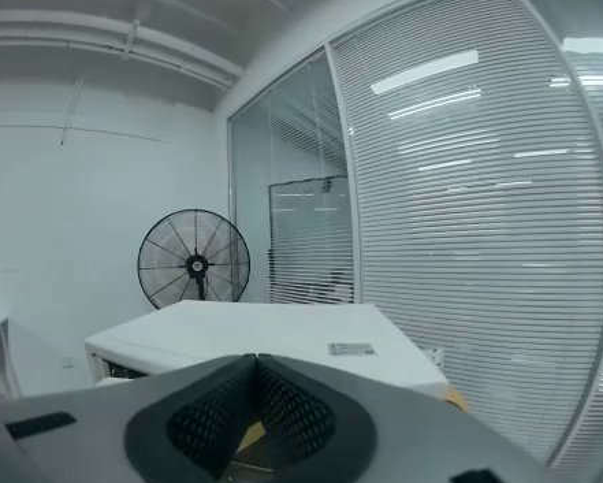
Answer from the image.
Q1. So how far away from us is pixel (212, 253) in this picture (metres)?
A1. Approx. 1.371 m.

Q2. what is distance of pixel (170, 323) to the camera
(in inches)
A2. Approx. 10.3 in.

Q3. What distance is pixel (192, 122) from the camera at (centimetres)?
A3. Approx. 166.1 cm.

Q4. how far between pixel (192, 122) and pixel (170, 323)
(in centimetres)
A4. Approx. 206.8 cm.

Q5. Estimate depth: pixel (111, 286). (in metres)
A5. Approx. 1.088 m.

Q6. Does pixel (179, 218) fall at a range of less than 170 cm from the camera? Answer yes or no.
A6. Yes.

